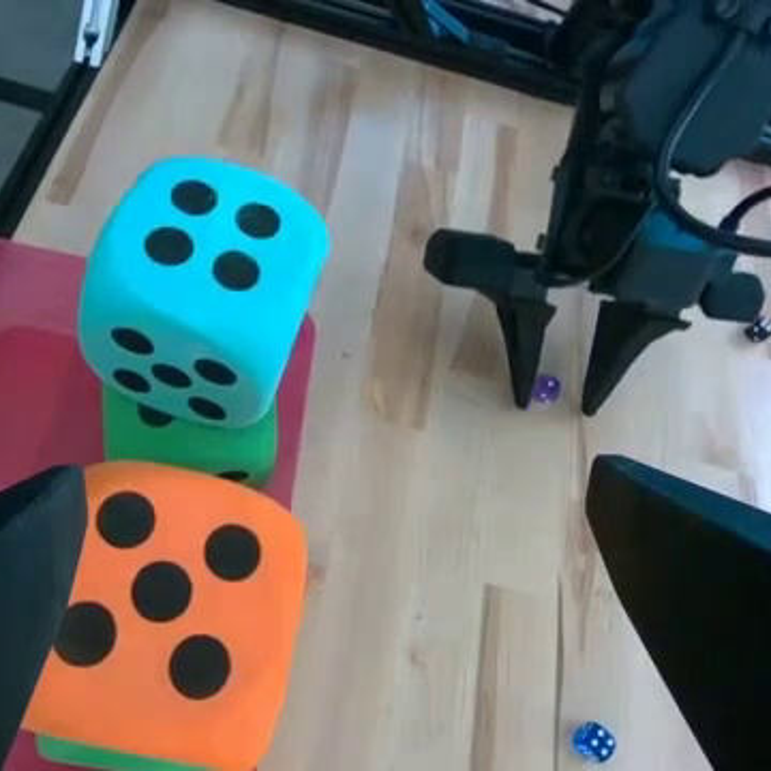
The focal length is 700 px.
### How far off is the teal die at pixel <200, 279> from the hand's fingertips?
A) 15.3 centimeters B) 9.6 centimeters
A

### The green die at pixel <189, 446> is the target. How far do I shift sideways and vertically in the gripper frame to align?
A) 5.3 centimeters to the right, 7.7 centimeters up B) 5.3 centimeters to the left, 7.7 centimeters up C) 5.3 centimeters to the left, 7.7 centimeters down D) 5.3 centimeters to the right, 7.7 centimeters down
C

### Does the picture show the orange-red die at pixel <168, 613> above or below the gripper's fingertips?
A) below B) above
A

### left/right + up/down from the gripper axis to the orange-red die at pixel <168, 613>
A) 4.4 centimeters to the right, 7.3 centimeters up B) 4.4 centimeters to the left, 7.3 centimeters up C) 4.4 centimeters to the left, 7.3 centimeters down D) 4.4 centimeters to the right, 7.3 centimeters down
C

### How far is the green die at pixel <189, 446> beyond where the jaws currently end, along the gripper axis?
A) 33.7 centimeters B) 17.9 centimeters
B

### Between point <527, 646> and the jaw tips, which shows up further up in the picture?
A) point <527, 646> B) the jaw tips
B

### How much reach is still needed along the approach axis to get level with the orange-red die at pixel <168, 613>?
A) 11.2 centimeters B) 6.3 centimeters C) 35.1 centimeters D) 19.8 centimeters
B

